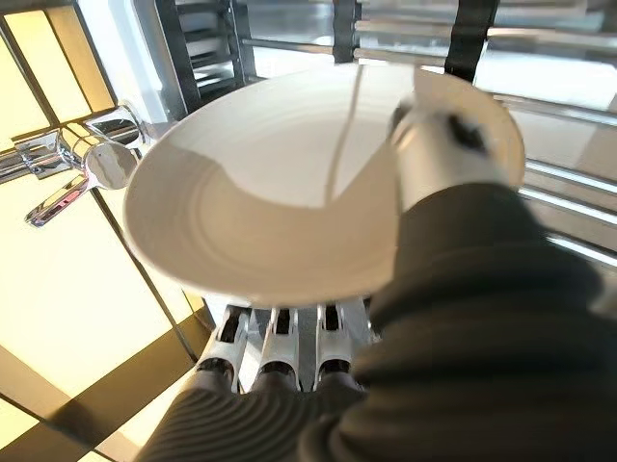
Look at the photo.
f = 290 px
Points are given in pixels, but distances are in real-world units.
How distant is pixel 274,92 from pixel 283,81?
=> 0.4 inches
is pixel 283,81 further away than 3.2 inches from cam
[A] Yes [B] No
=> [A] Yes
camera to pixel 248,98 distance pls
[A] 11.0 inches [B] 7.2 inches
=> [B] 7.2 inches
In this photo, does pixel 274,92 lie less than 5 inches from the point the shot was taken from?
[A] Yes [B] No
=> [B] No
